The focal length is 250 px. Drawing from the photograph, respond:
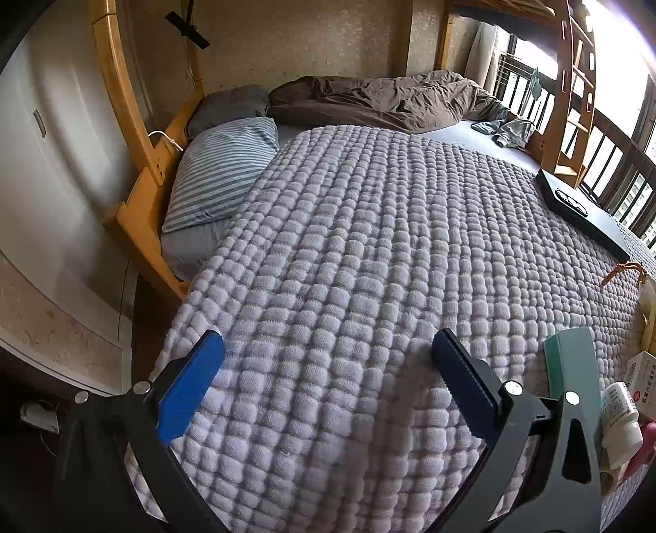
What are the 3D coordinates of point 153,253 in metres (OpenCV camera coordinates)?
(-0.447, -0.037, 0.557)

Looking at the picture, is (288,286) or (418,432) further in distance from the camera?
(288,286)

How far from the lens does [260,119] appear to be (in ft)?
3.273

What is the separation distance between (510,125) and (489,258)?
176.9 cm

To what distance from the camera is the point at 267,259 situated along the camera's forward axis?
0.151 metres

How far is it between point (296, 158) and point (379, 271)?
0.137m

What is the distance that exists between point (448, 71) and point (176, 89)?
231.6 cm

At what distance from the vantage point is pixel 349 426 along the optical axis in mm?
96

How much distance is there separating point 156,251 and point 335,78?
1.605 m

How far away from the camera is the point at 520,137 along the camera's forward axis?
3.576 ft

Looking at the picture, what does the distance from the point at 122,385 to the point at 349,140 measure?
1318 mm

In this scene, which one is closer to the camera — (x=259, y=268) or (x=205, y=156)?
(x=259, y=268)

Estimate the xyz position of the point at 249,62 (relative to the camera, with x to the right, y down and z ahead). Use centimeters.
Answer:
(-61.3, -169.9, 150.6)

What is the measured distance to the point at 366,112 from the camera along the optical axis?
3.574 ft

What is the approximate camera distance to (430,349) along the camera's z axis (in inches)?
4.51

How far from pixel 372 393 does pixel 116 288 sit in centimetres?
137.7

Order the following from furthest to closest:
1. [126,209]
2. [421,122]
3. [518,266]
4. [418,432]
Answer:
[421,122] > [126,209] > [518,266] > [418,432]

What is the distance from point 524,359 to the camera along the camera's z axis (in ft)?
0.331

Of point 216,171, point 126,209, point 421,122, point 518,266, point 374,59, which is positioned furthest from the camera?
point 374,59

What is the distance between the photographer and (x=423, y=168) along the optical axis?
0.679ft

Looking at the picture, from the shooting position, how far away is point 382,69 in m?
1.778

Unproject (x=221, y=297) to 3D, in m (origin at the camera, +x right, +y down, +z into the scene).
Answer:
(-0.058, 0.016, 0.135)

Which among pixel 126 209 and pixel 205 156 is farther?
pixel 205 156
